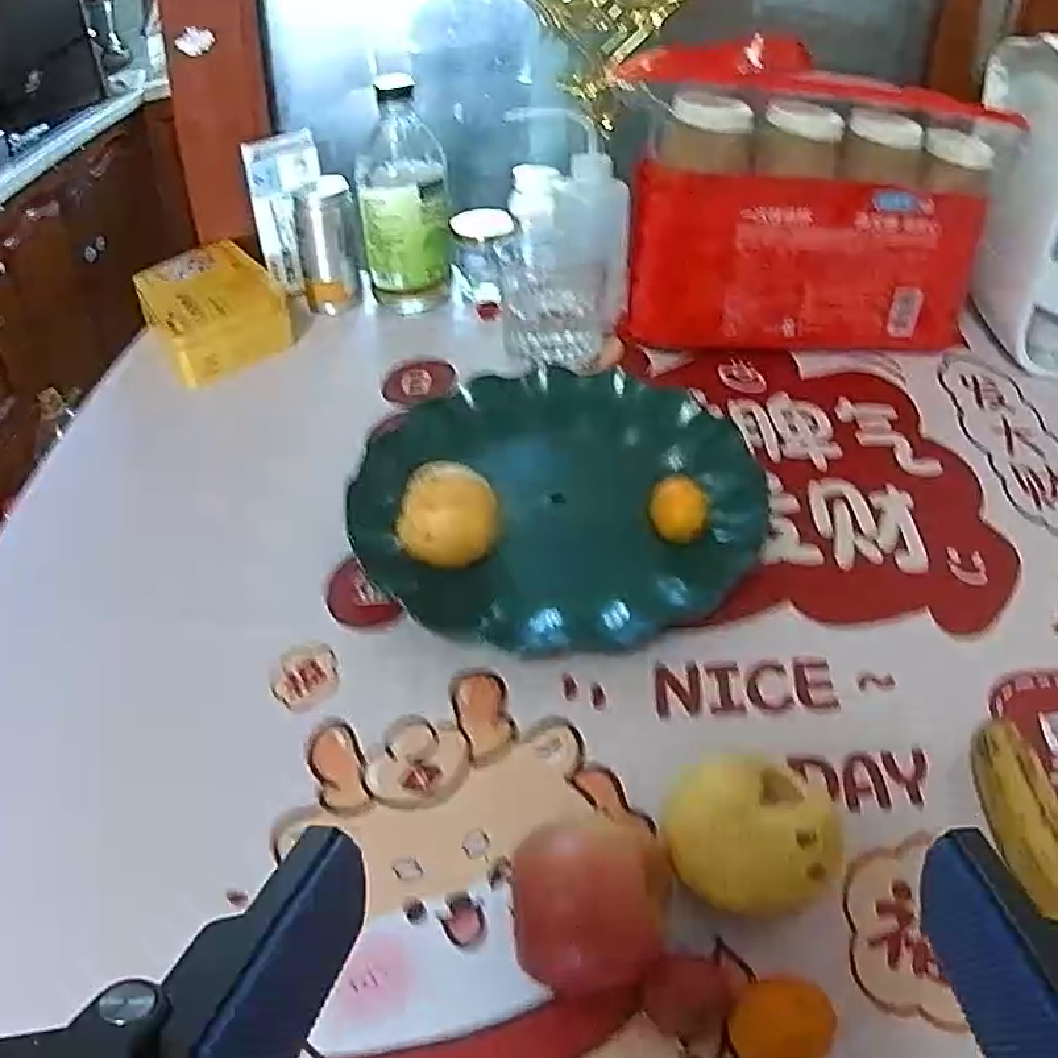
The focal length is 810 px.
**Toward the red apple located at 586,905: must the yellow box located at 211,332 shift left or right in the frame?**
right

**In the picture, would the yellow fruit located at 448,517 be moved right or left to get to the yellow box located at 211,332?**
left

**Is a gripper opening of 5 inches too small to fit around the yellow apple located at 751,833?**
nope

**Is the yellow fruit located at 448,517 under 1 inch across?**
nope

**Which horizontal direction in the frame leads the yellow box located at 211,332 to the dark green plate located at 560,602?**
right

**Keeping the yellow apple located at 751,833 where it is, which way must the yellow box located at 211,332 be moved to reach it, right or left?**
right

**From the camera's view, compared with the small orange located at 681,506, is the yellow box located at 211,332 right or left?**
left

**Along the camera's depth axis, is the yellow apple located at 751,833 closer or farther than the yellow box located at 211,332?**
closer

